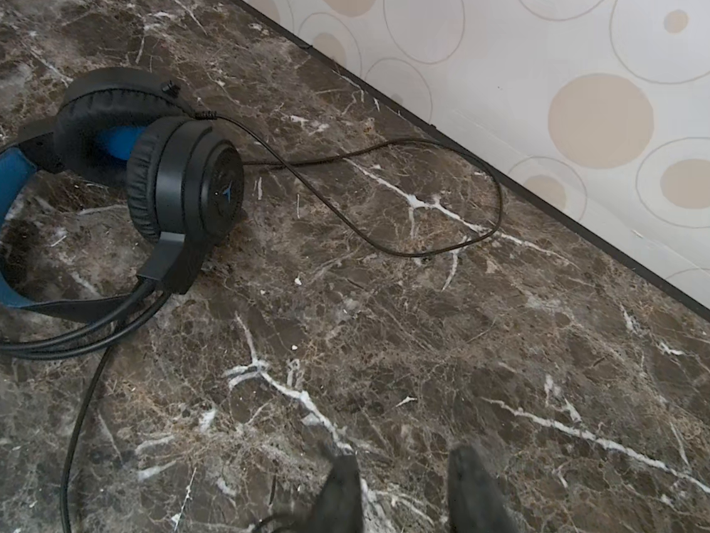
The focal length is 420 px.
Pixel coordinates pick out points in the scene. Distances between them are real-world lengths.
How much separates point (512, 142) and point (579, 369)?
252 mm

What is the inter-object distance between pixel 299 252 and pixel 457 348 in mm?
168

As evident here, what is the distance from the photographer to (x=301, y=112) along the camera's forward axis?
485 millimetres

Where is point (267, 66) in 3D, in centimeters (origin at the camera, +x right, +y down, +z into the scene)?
(-10.4, -22.8, 51.0)

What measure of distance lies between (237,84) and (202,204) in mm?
222

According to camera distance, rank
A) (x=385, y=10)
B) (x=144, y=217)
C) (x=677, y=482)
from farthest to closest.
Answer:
(x=385, y=10) → (x=677, y=482) → (x=144, y=217)

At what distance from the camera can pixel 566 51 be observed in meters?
0.379

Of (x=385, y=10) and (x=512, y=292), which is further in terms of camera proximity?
(x=385, y=10)

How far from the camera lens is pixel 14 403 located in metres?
0.330

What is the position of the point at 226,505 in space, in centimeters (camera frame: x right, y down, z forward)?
(-8.4, 15.1, 31.5)

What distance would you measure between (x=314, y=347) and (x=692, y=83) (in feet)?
1.299

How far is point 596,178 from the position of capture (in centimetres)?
44.6

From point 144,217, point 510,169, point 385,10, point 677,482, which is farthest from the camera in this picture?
point 510,169

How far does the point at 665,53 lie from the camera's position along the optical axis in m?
0.328

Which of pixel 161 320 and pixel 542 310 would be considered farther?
pixel 542 310

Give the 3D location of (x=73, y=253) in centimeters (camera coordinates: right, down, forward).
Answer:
(-23.0, -1.3, 38.2)

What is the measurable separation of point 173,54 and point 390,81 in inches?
10.13

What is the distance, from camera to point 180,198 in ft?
1.040

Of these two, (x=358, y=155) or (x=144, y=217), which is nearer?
(x=144, y=217)

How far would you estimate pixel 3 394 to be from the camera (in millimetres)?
332

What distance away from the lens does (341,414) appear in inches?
13.69

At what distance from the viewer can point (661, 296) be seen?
432 mm

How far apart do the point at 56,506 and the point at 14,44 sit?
43.2 centimetres
